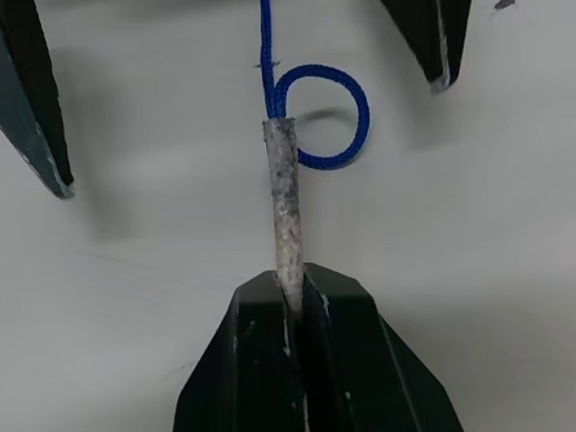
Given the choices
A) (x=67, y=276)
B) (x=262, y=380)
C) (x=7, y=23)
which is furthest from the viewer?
(x=67, y=276)

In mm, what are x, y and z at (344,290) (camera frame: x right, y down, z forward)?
(9, 12, 81)

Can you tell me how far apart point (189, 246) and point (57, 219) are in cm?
3.1

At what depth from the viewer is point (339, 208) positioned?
0.11m

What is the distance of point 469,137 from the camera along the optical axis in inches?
4.74

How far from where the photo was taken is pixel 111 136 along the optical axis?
11.8 centimetres

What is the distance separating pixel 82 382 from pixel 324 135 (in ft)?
0.25

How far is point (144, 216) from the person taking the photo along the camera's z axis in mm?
111

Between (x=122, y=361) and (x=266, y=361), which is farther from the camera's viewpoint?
(x=122, y=361)

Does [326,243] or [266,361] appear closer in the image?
[266,361]

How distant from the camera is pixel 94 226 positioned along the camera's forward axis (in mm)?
110

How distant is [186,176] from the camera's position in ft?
0.38

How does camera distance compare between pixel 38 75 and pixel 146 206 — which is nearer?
pixel 38 75

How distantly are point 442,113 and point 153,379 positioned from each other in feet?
0.29

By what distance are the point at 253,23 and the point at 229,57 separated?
11mm

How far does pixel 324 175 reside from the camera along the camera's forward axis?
0.12 metres

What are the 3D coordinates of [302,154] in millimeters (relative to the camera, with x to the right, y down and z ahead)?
(3, -14, 116)

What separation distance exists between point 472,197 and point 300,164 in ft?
0.13

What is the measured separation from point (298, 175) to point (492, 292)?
0.157ft

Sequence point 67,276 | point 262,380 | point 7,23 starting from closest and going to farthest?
1. point 262,380
2. point 7,23
3. point 67,276

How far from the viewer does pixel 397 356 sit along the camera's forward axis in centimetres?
6.9

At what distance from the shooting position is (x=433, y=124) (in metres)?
0.12

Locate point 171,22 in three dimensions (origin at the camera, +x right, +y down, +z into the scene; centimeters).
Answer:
(-3.0, -4.9, 12.9)
